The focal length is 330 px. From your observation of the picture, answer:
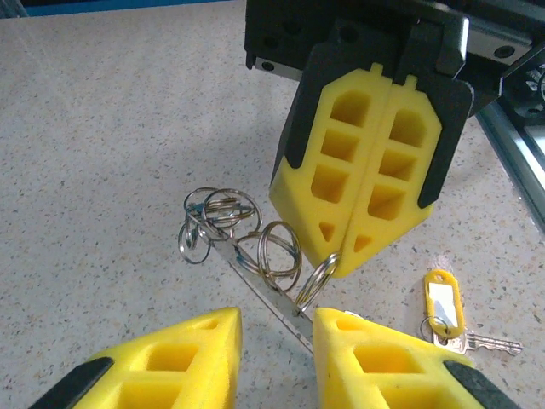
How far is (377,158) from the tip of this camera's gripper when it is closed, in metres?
0.058

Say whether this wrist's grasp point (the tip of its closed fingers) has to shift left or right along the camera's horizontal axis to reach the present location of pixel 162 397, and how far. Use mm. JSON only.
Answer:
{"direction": "left", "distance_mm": 21}

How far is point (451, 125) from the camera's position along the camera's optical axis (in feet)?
0.332

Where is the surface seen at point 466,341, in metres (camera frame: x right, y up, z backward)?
(0.125, -0.088, -0.211)

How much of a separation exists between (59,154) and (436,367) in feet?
1.310

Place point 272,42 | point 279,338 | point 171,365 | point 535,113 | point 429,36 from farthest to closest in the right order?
point 535,113
point 279,338
point 272,42
point 429,36
point 171,365

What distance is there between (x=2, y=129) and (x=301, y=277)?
1.301 feet

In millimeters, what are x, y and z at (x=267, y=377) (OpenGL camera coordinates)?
(-3, -110, -209)

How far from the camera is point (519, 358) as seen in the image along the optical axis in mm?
204

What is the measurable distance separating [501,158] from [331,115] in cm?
27.6

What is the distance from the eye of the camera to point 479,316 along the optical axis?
0.220 meters

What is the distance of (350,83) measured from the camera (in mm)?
99

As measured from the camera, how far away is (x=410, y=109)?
0.327 ft

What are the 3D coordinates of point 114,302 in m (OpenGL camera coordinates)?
(-0.119, -0.074, -0.247)

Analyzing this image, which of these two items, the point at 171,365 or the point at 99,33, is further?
the point at 99,33

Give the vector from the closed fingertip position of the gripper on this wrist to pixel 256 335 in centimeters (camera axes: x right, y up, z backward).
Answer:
(-1.2, -5.5, -13.2)

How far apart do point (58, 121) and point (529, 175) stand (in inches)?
19.46

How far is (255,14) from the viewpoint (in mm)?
115

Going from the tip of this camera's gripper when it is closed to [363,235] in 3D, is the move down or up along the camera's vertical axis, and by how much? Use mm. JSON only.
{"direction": "up", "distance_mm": 24}

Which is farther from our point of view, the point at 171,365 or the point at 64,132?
the point at 64,132

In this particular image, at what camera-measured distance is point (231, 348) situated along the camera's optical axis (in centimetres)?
7.9

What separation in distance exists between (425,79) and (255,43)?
66mm

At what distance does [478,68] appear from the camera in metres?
0.130

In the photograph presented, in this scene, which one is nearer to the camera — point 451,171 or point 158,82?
point 451,171

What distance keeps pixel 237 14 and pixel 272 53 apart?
1.500 ft

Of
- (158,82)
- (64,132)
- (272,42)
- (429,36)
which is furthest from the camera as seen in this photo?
(158,82)

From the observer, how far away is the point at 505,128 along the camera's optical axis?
323mm
